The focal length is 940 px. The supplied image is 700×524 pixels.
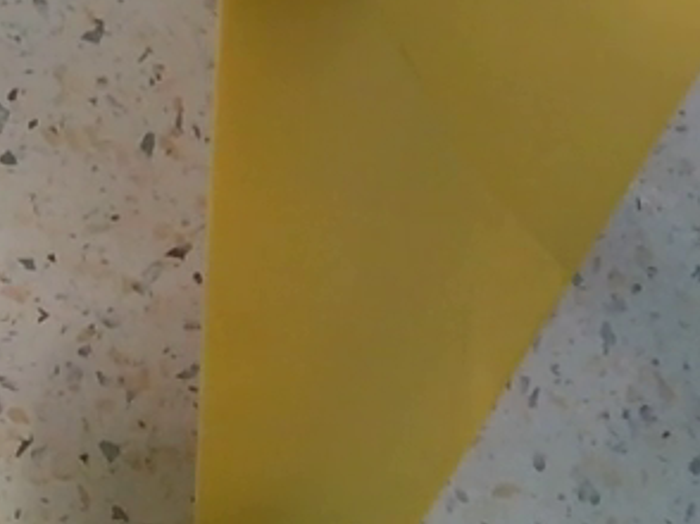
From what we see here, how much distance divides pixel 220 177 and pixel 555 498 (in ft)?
0.219

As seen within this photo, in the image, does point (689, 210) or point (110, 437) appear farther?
point (689, 210)

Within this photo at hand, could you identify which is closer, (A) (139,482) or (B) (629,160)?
(A) (139,482)

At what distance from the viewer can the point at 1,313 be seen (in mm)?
118

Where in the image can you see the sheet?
(429, 182)

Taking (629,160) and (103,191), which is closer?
(103,191)

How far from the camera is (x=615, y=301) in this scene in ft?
0.480

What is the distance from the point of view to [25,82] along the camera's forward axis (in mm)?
121

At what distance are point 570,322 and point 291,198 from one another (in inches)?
1.80

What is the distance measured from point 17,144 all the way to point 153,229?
0.022 metres

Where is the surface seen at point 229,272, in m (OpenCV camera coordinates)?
(-0.017, 0.001, 0.127)

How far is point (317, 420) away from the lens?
0.130 metres

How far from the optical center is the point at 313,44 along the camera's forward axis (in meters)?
0.131

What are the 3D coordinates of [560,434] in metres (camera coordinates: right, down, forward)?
(0.030, 0.025, 0.142)

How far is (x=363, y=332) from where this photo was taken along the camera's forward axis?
133 mm

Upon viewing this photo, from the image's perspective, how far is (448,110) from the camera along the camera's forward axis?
0.456ft

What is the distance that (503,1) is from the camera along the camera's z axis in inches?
5.62

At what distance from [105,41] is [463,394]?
7.1 centimetres
